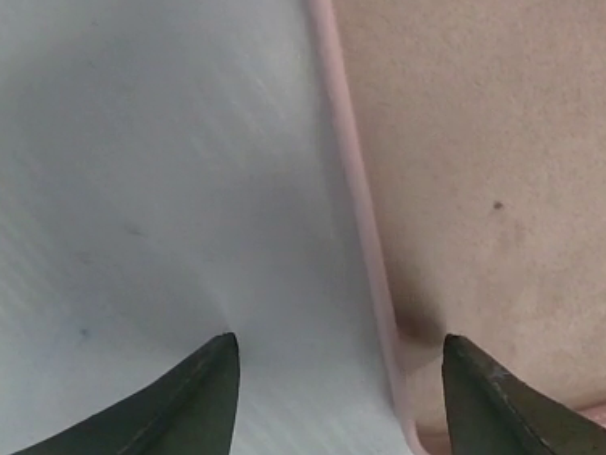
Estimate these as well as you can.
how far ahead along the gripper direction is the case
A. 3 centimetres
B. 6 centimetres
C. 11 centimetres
A
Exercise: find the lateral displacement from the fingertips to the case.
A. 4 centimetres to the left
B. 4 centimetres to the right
B
